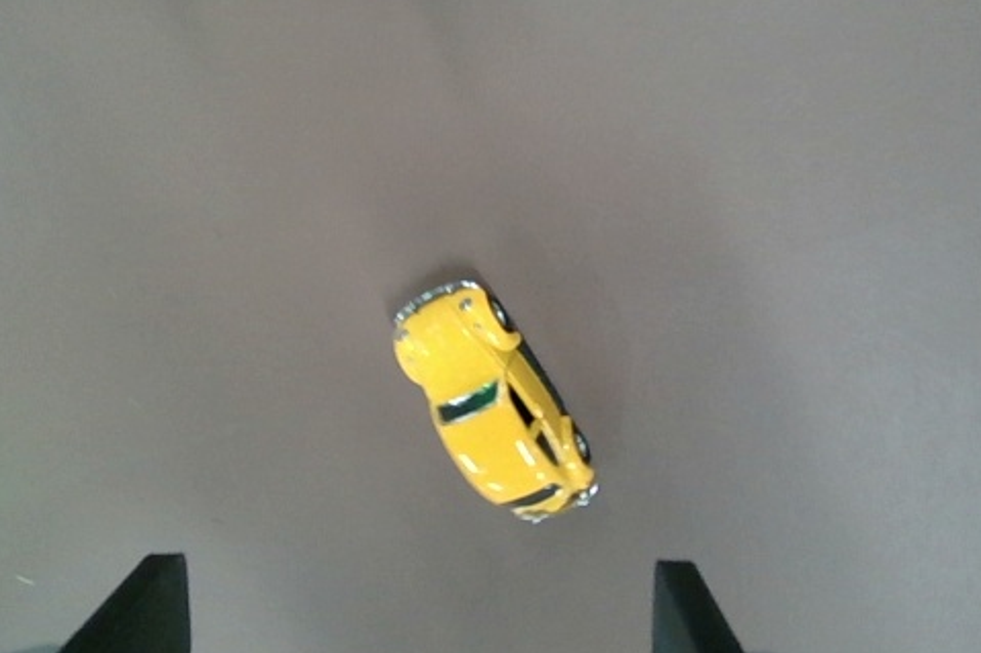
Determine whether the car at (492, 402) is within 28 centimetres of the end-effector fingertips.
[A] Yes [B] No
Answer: A
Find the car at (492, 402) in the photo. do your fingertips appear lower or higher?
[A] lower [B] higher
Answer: A
